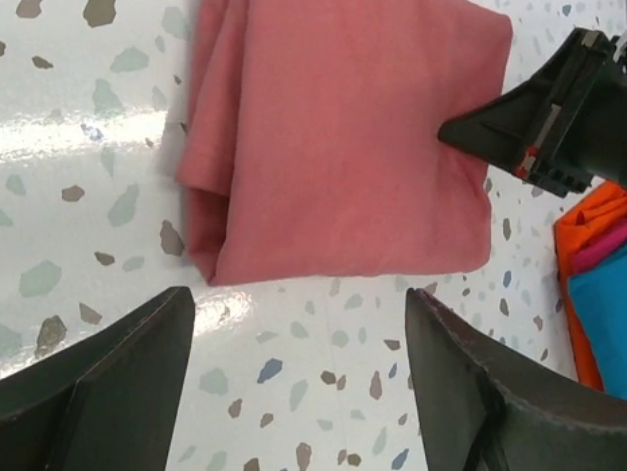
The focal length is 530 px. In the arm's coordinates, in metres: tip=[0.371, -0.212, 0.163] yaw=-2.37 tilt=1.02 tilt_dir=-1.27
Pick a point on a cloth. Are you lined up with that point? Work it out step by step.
Cloth: at (334, 61)
Where the gripper would land, going straight down: (131, 261)
Offset right in the picture ≈ 0.118 m
Offset up in the picture ≈ 0.121 m
Picture right, in the arm's axes = (cos(yaw), sin(yaw)) = (cos(-2.37), sin(-2.37)) = (-0.717, -0.697)
Picture up, in the arm's axes = (-sin(yaw), cos(yaw)) = (0.697, -0.717)
Move = offset right * picture right + offset up * picture up = 0.118 * (-0.717, -0.697) + 0.121 * (0.697, -0.717) = (0.000, -0.169) m
New position = tip + move = (0.371, -0.212) + (0.000, -0.169) = (0.371, -0.381) m
Length of the move = sqrt(0.000^2 + (-0.169)^2) = 0.169 m
Lined up (within 0.02 m)? 0.169 >= 0.02, so no
